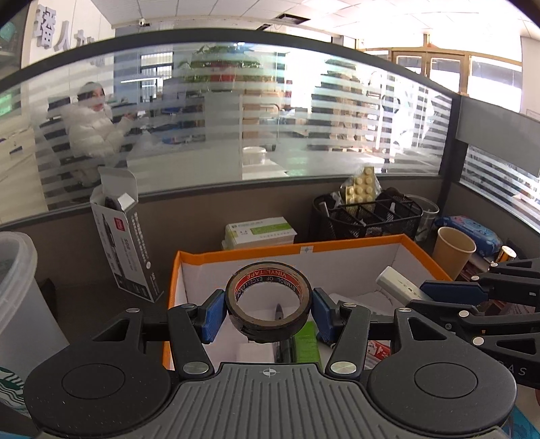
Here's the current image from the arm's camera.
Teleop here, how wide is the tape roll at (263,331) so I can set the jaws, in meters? ~0.047 m
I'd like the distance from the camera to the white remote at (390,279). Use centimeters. ~17.5 cm
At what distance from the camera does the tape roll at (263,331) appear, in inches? ~4.9 in
